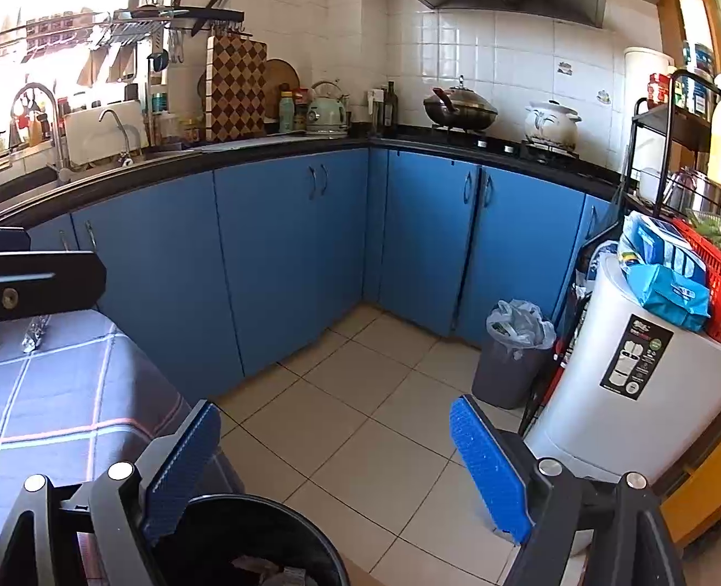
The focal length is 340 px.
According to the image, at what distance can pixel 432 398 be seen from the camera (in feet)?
3.74

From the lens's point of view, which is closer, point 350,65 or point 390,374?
point 390,374

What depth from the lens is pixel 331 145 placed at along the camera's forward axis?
1084 millimetres

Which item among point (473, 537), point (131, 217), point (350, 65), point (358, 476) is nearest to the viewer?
point (131, 217)

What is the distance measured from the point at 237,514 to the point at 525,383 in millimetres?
1006

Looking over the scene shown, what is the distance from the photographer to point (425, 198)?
1.23 m

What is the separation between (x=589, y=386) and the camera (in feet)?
1.49

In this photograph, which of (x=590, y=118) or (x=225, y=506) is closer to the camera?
(x=225, y=506)

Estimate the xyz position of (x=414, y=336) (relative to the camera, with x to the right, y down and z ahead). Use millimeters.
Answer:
(236, 187, 1454)

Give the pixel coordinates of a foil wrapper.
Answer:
(34, 333)

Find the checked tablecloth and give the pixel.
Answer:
(34, 409)

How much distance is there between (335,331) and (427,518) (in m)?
0.88

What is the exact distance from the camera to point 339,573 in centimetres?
21.7

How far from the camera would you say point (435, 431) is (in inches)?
39.86

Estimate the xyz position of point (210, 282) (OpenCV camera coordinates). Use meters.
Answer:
(-0.410, -0.033, 0.863)

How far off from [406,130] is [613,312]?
1.56m

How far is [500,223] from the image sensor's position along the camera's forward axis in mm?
1104

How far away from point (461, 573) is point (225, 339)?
0.95 meters

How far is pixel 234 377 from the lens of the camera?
1052 millimetres
